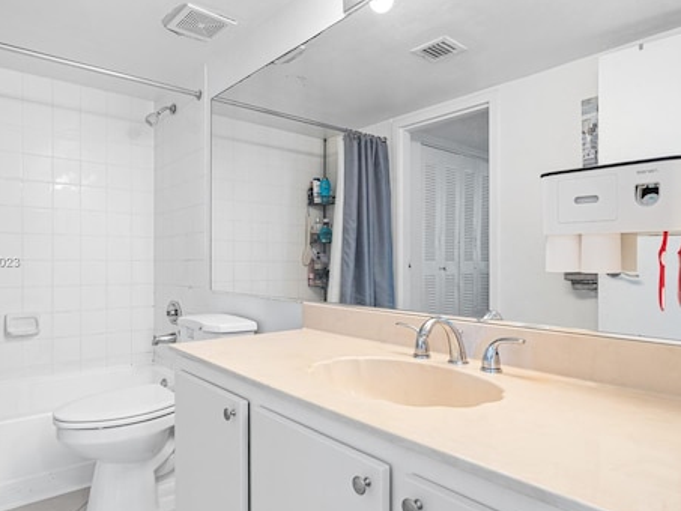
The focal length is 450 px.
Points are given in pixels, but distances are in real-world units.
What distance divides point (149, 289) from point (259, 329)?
1295 mm

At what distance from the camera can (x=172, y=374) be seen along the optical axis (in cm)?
248

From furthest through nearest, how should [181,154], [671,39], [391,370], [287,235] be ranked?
[181,154] > [287,235] > [391,370] > [671,39]

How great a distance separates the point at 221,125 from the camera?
2.29m

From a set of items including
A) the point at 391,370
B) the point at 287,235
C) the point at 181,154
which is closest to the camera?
the point at 391,370

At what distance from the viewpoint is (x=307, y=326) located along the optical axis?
5.69ft

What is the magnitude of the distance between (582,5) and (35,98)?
2696 millimetres

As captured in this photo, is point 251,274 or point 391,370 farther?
point 251,274

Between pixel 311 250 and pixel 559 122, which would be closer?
pixel 559 122

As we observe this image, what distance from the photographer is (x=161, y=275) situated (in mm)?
2834

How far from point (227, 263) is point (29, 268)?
1215 millimetres

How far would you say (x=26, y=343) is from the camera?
243 centimetres

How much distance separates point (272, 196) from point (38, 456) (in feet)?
5.26

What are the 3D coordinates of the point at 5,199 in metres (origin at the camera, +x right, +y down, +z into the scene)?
(-1.86, -0.31, 2.38)

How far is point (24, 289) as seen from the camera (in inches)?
95.5

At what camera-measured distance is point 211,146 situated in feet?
7.76

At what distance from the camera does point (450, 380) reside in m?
1.13

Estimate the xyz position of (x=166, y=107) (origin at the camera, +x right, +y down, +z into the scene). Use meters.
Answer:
(-1.08, -0.91, 2.73)

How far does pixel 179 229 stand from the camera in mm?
2637

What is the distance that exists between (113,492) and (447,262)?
1.60 m

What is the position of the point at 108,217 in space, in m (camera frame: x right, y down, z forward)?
(-1.47, -0.24, 2.75)

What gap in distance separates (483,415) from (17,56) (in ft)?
8.92
